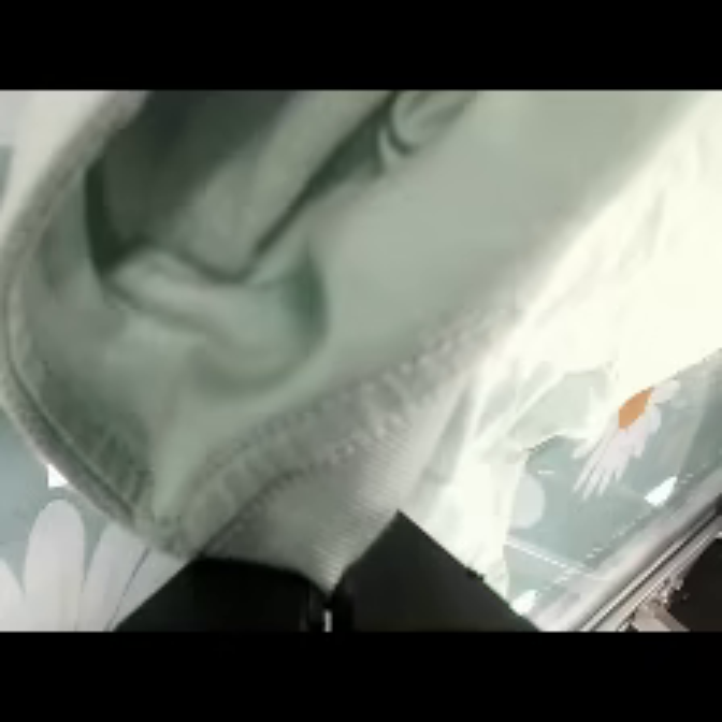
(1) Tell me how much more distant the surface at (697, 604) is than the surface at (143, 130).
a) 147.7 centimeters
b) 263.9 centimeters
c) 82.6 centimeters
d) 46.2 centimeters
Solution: d)
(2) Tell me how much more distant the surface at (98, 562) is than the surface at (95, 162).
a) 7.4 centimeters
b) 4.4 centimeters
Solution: b)
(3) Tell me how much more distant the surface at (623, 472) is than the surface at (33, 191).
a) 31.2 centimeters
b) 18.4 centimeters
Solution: a)
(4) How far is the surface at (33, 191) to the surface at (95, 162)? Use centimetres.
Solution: 1.2 centimeters
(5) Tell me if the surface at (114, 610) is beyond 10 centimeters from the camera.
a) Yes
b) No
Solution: a)
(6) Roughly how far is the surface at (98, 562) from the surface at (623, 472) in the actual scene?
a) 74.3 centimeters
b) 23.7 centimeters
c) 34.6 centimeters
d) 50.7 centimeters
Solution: c)
